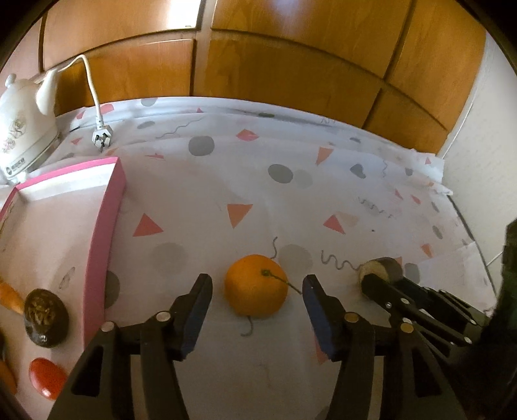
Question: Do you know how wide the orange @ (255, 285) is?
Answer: 0.041 meters wide.

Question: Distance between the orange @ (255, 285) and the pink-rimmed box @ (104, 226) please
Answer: Close to 0.115 meters.

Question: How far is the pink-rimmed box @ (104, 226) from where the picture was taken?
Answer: Maybe 0.113 meters.

